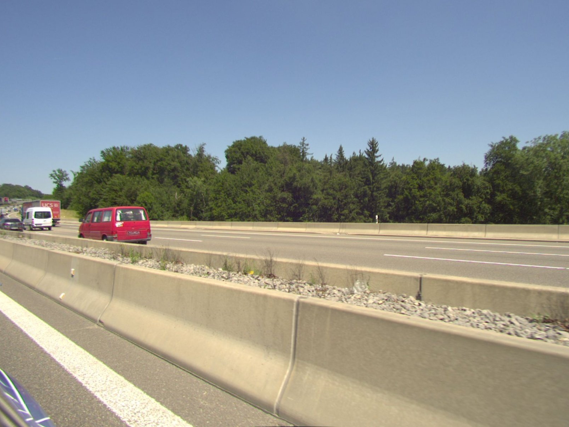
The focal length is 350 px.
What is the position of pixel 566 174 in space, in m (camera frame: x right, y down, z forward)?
(49.55, -6.72, 60.78)

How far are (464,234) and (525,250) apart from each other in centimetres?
780

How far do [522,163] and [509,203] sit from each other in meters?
8.31

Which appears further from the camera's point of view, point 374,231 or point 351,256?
point 374,231

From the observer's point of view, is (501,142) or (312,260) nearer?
(312,260)

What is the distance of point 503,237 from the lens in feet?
65.6

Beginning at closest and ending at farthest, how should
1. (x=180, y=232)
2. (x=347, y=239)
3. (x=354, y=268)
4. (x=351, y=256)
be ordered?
(x=354, y=268)
(x=351, y=256)
(x=180, y=232)
(x=347, y=239)

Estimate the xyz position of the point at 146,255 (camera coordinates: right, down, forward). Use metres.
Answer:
(-3.12, 0.93, 8.13)

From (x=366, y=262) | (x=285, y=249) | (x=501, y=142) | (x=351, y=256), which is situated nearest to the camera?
(x=366, y=262)

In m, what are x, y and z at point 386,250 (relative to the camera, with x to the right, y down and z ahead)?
(4.26, 1.50, 14.70)

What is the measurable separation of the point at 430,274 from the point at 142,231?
10.1m

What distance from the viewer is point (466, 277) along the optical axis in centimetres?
799

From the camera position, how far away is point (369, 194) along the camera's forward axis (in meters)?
79.1

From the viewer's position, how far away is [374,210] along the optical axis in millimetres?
79388

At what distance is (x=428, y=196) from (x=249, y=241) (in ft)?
204

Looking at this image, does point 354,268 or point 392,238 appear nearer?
point 354,268

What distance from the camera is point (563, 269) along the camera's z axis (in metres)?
8.99

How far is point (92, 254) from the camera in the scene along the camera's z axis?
9.48 metres

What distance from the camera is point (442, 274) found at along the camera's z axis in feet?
28.9

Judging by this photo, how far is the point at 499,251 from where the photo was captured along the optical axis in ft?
44.7

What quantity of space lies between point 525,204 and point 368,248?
2704 inches

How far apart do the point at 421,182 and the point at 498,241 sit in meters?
60.0

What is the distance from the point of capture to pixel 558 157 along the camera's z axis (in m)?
59.8
